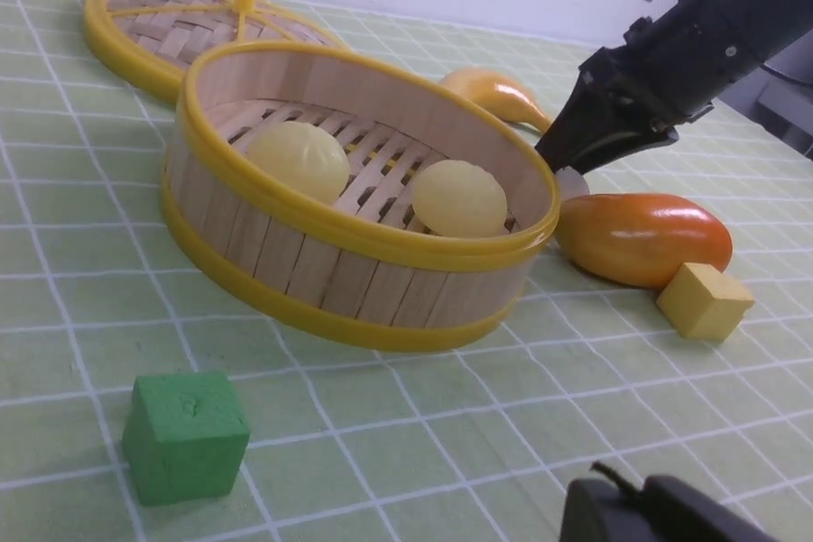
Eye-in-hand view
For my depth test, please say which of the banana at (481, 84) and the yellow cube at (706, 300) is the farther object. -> The banana.
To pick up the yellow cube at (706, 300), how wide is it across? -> 4.7 cm.
